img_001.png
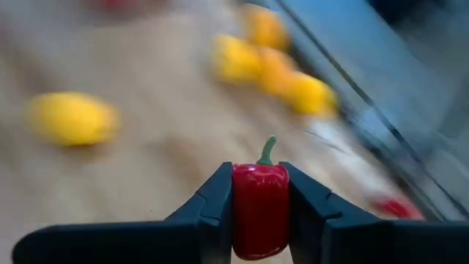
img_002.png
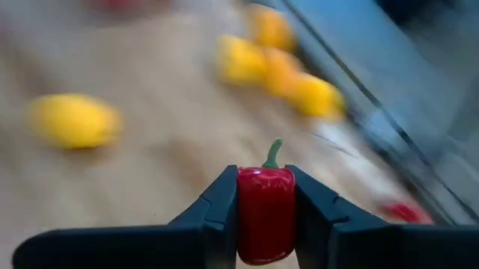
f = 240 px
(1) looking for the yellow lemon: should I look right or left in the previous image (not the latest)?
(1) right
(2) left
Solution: 2
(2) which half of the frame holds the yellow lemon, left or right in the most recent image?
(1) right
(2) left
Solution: 2
